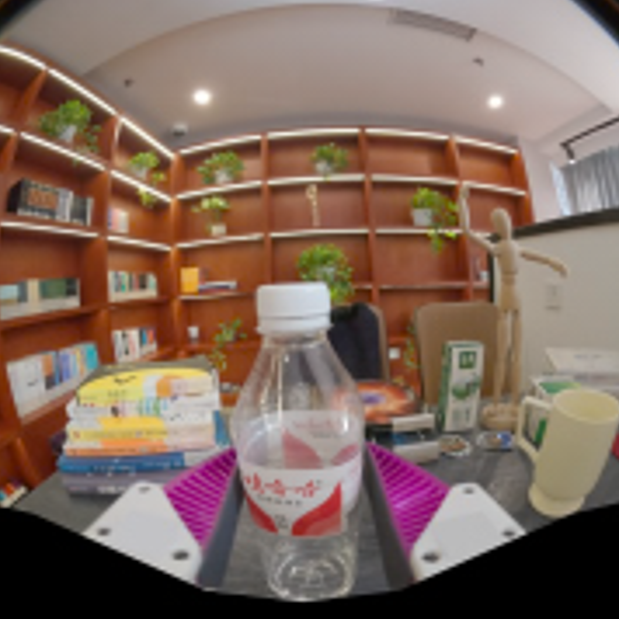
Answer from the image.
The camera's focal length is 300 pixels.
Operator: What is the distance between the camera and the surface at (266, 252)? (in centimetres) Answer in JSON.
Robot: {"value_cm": 229.8}
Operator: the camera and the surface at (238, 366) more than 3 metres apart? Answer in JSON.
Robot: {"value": false}
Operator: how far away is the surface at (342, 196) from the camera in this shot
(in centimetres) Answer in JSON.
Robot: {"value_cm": 238.8}
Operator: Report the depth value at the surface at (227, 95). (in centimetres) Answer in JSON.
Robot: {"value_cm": 178.7}
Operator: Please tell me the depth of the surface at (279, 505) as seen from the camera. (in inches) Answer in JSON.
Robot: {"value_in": 4.5}
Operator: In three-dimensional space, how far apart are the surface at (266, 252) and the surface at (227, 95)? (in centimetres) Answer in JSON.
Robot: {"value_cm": 130.0}
